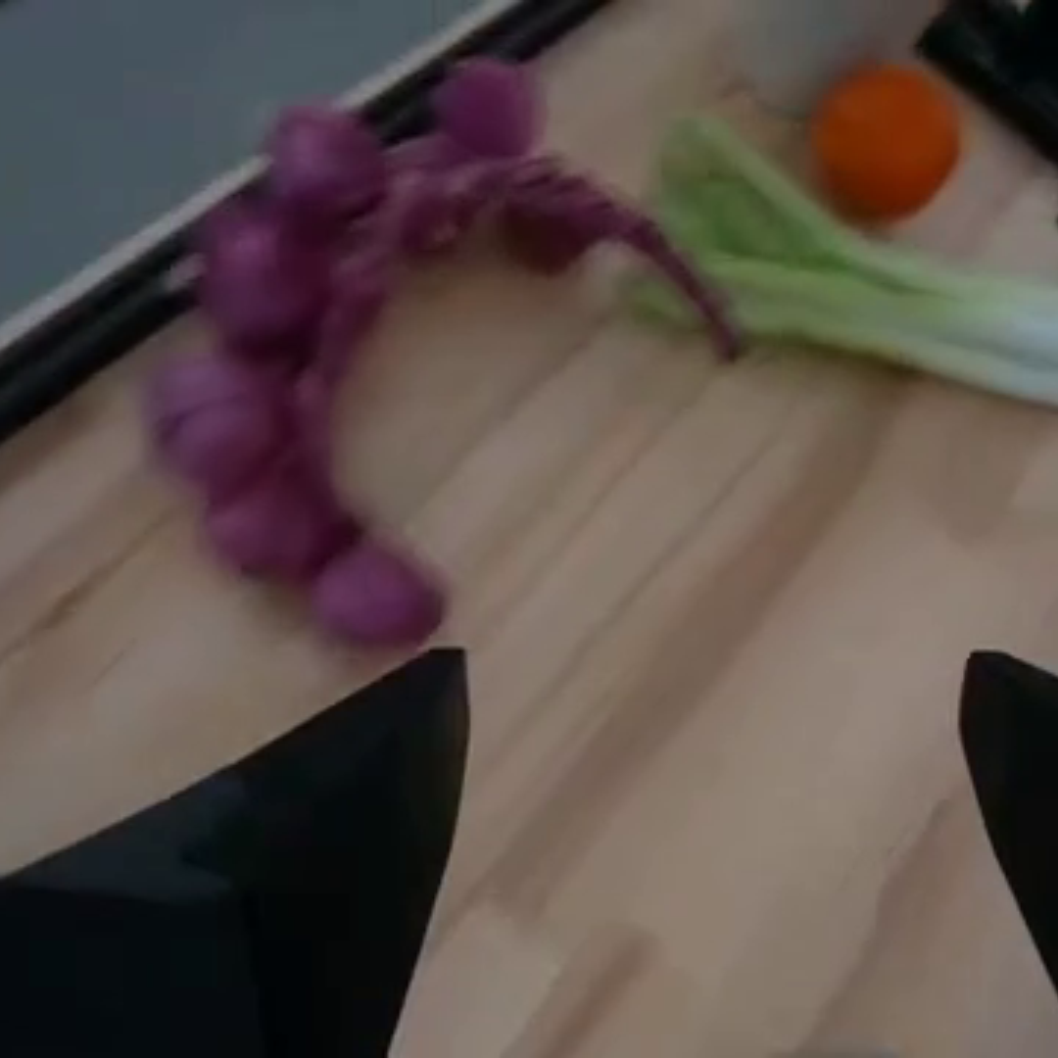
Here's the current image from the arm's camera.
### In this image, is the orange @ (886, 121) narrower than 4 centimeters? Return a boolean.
False

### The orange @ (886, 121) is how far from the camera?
0.49 meters

